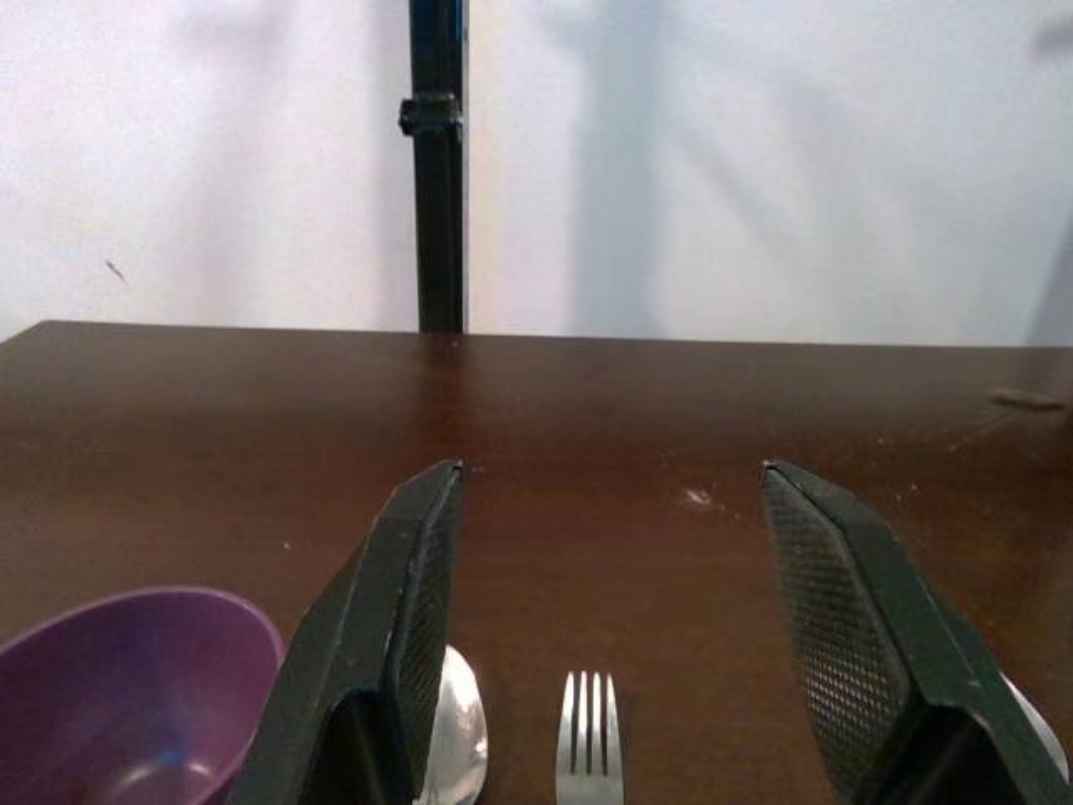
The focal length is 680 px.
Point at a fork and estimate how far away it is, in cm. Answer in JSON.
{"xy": [589, 740], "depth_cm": 24.5}
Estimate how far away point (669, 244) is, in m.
0.862
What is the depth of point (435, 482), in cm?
9.8
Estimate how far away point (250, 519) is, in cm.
37.1
